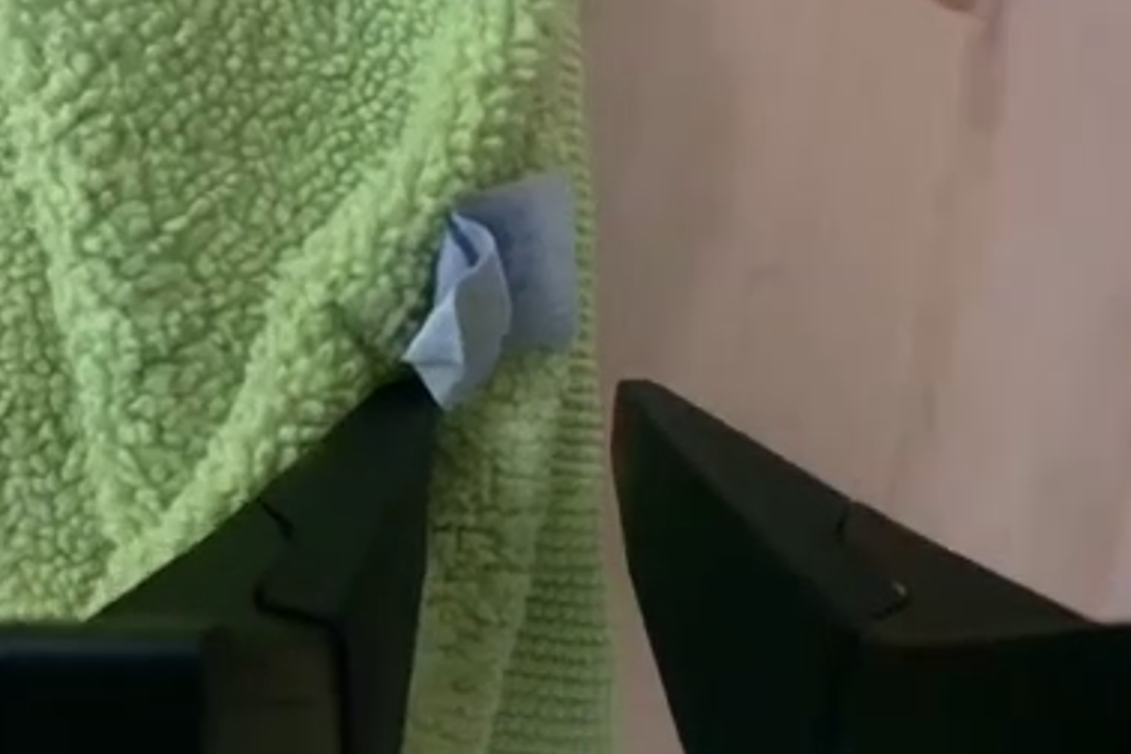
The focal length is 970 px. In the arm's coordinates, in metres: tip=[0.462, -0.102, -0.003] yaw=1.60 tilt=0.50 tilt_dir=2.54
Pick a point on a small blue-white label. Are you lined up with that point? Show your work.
Small blue-white label: at (465, 303)
Where the gripper would land: (533, 429)
Offset right in the image ≈ -0.012 m
Offset up in the image ≈ 0.014 m
Image right, in the arm's axes = (cos(yaw), sin(yaw)) = (cos(1.60), sin(1.60)) = (-0.029, 1.000)
Image up, in the arm's axes = (-sin(yaw), cos(yaw)) = (-1.000, -0.029)
Move = offset right * image right + offset up * image up = -0.012 * (-0.029, 1.000) + 0.014 * (-1.000, -0.029) = (-0.014, -0.012) m
New position = tip + move = (0.462, -0.102) + (-0.014, -0.012) = (0.448, -0.114) m
Length of the move = sqrt((-0.014)^2 + (-0.012)^2) = 0.018 m
Lined up (within 0.02 m)? 0.018 < 0.02, so yes
